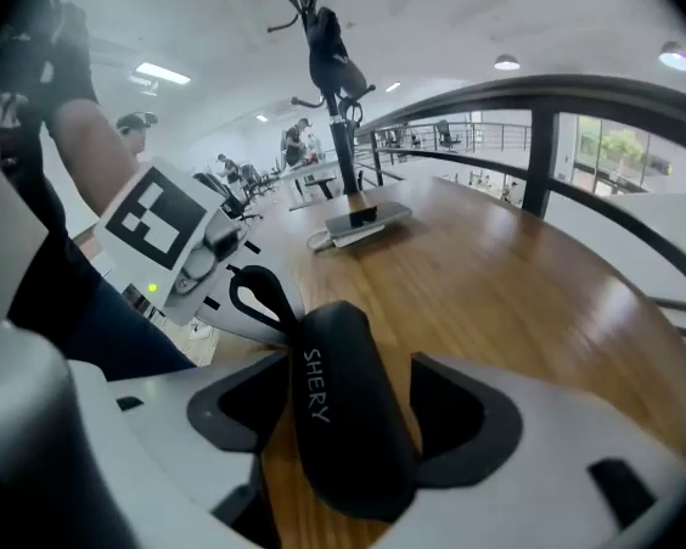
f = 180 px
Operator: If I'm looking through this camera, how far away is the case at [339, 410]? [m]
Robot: 0.100 m or so.
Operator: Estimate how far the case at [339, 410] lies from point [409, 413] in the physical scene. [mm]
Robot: 64 mm or so.
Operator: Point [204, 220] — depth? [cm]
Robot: Close to 11.2 cm.
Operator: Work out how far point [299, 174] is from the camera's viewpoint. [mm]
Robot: The camera is 1703 mm from point [299, 174].
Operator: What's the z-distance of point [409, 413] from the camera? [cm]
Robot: 12.2 cm.
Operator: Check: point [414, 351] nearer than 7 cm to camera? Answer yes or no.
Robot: no
